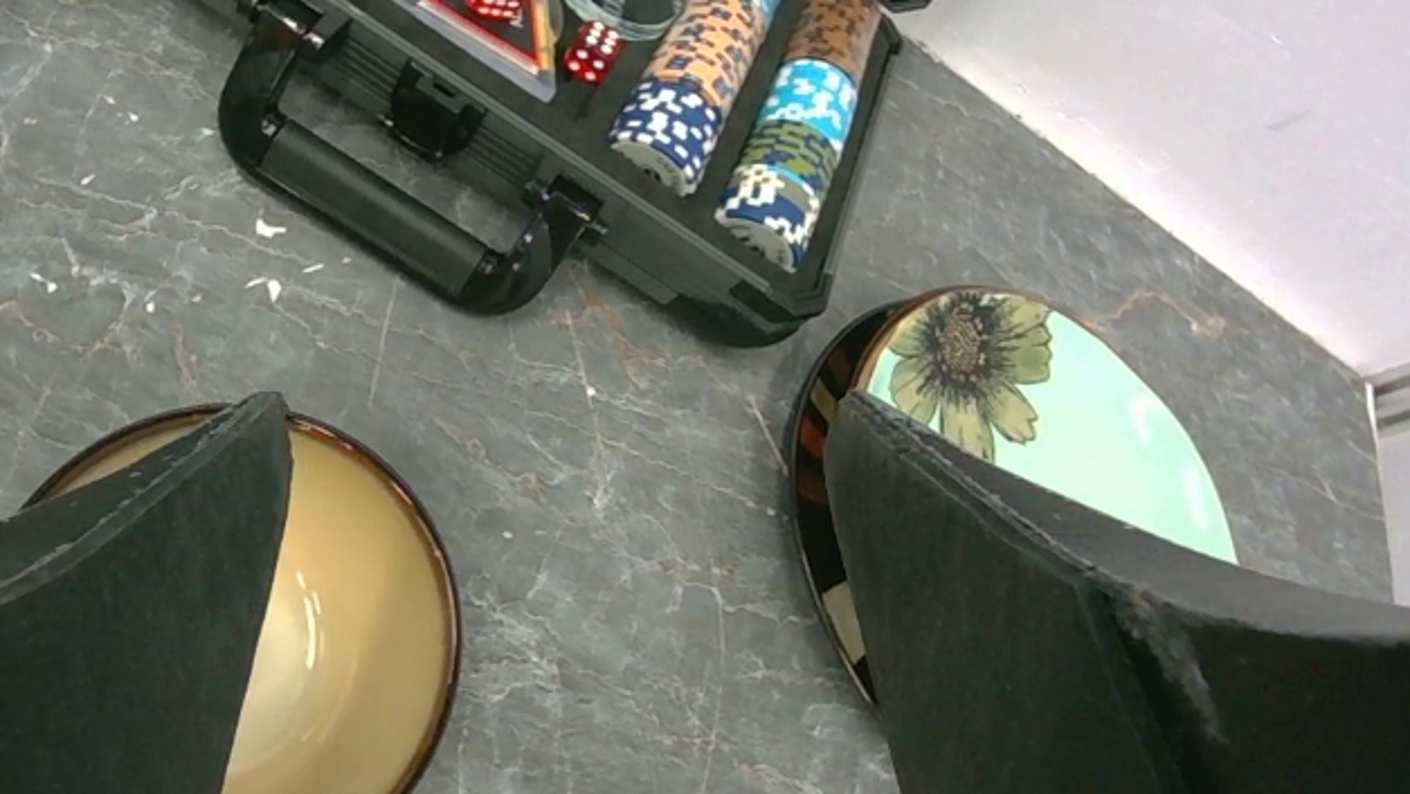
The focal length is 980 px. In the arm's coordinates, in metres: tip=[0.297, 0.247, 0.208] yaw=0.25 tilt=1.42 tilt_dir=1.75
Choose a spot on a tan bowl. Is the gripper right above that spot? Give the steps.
Tan bowl: at (358, 655)
Spot straight below the gripper: (360, 603)
Error right in the picture: about 0.002 m
Error up in the picture: about -0.013 m
Picture right, in the arm's axes = (cos(yaw), sin(yaw)) = (cos(0.25), sin(0.25)) = (0.969, 0.247)
Picture up, in the arm's axes = (-sin(yaw), cos(yaw)) = (-0.247, 0.969)
Move = error right * picture right + error up * picture up = 0.002 * (0.969, 0.247) + (-0.013) * (-0.247, 0.969) = (0.005, -0.012) m
Goal = tip + move = (0.297, 0.247) + (0.005, -0.012) = (0.302, 0.235) m
Length of the move = sqrt(0.005^2 + (-0.012)^2) = 0.013 m
Lined up (within 0.02 m)? 0.013 < 0.02, so yes
